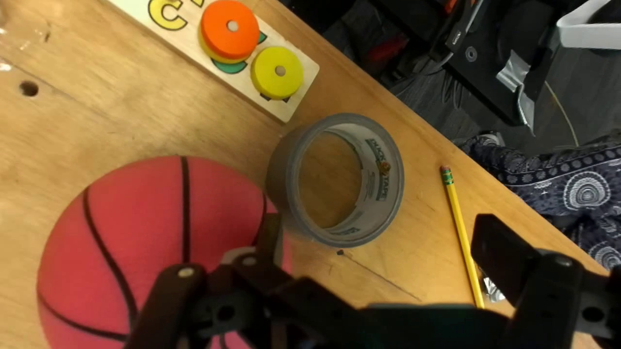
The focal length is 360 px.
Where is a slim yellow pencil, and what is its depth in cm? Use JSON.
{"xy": [460, 228], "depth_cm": 33.2}
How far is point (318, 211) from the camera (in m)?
0.283
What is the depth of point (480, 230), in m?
0.153
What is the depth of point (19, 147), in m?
0.210
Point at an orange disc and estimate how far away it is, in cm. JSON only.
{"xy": [220, 34], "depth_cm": 22.2}
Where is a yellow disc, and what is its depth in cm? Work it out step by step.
Location: (267, 78)
Opposite edges: (257, 54), (296, 91)
Size in the image = √((296 - 257)² + (91 - 54)²) = 54 px
Real size ≈ 3.6 cm
Depth = focal length × real size / size in the image = 360 × 3.6 / 54 = 24.0 cm
